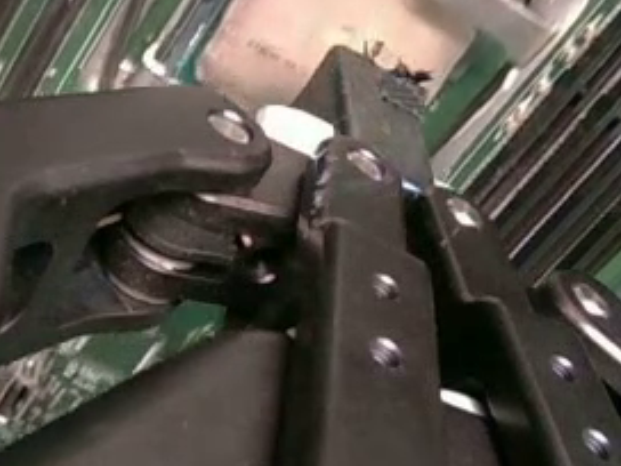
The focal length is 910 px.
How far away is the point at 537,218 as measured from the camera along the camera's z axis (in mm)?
200

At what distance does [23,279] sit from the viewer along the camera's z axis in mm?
95

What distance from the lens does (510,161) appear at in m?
0.19

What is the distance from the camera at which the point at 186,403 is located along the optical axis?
0.251 feet

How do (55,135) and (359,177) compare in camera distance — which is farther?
(359,177)

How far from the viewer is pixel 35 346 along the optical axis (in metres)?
0.10

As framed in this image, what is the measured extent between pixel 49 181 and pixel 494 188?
0.416 ft

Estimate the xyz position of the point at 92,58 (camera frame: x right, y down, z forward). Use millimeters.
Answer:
(-43, -35, 176)

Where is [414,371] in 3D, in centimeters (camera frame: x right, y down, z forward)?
(1.0, 1.3, 8.5)

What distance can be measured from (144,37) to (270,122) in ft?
0.17

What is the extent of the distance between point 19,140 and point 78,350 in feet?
0.45

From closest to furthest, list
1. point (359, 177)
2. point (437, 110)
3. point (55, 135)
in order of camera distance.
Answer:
point (55, 135) → point (359, 177) → point (437, 110)

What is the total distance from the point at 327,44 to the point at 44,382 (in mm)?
114

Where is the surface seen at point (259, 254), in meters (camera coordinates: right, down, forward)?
(-0.007, 0.003, 0.116)

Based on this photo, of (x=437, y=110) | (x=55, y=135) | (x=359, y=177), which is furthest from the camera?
(x=437, y=110)

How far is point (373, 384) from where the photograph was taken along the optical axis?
8.0 centimetres

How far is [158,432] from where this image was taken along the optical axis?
0.236 feet

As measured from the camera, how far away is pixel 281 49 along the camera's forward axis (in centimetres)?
16.9

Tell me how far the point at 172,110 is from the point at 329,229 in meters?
0.03

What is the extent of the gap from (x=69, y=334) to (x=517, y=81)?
0.365 ft

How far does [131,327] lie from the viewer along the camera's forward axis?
0.367ft

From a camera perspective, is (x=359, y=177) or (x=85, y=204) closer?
(x=85, y=204)
